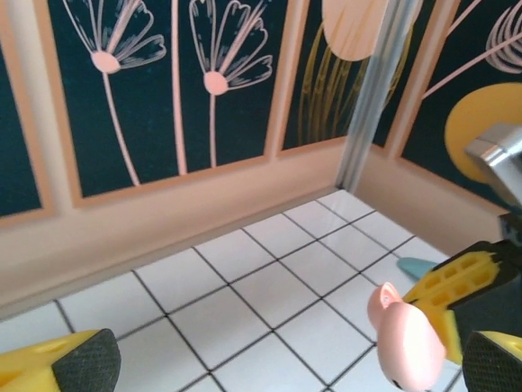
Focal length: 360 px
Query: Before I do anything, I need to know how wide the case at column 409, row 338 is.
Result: My estimate is 31mm.
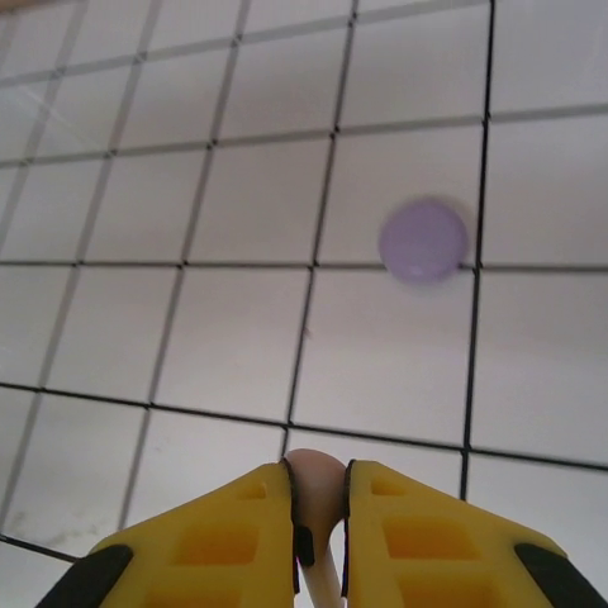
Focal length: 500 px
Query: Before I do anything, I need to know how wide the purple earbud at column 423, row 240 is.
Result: My estimate is 52mm.
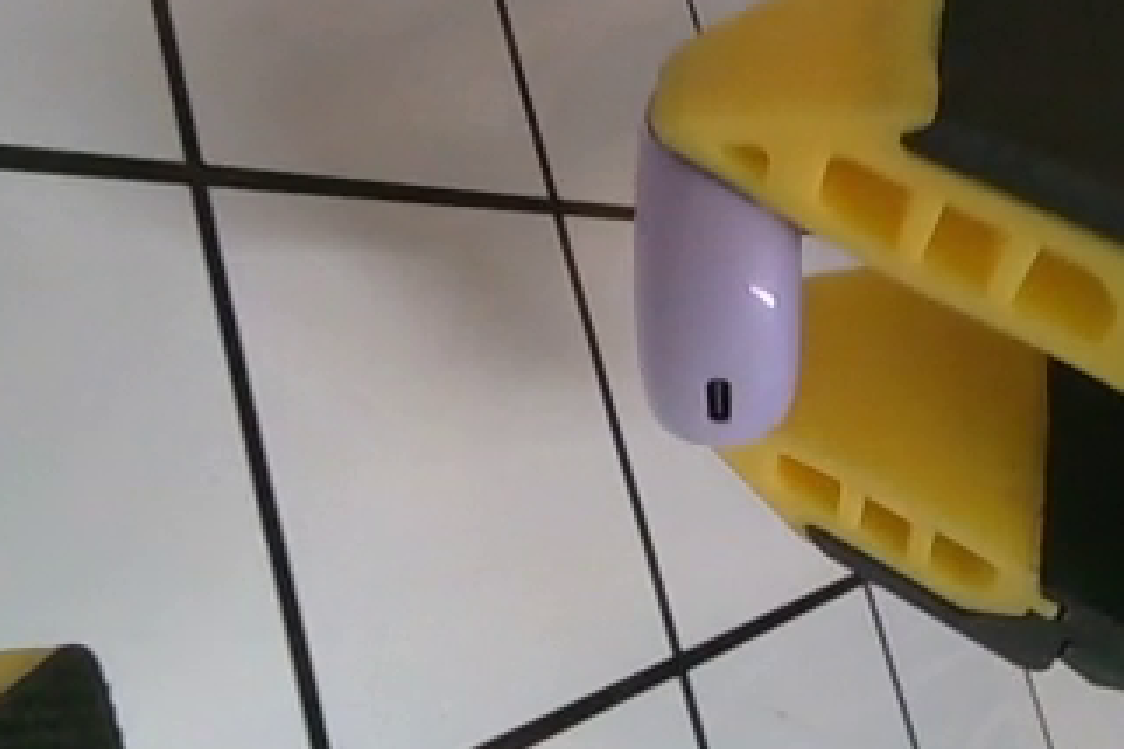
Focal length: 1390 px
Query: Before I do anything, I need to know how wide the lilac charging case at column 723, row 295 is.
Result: My estimate is 19mm.
